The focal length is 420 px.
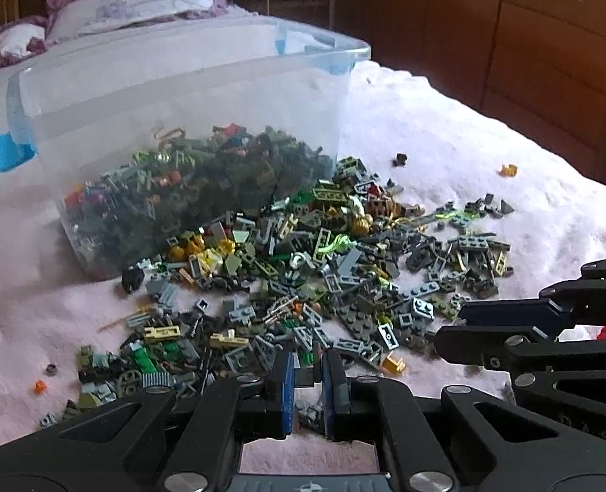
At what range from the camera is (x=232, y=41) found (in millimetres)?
419

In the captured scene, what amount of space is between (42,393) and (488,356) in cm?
25.3

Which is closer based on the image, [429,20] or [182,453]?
[182,453]

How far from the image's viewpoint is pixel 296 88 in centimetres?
30.7

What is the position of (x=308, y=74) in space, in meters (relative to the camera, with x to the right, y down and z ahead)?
(0.004, -0.134, 0.306)

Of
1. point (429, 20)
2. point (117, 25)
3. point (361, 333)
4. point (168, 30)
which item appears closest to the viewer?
point (361, 333)

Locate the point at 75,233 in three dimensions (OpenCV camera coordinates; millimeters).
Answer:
(-162, -10, 267)

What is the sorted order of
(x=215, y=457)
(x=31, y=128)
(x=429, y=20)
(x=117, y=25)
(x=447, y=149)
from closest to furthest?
(x=215, y=457)
(x=31, y=128)
(x=447, y=149)
(x=117, y=25)
(x=429, y=20)

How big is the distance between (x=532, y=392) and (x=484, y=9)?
1.568 meters

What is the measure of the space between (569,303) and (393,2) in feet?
6.298

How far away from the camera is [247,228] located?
0.329 metres

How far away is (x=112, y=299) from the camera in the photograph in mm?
277

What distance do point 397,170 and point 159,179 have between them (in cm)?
24.9

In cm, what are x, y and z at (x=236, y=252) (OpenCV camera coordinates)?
(-5.0, 0.5, 30.8)

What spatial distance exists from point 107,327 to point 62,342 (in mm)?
35

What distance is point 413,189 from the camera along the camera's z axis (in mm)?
400

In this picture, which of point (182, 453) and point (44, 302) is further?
point (44, 302)

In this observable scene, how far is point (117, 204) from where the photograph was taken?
274 millimetres

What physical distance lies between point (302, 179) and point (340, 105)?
7.4 centimetres

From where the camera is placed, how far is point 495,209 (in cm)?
37.3

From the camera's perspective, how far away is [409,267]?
30.7 centimetres

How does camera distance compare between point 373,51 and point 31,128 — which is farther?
point 373,51

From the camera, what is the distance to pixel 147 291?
27.6 cm
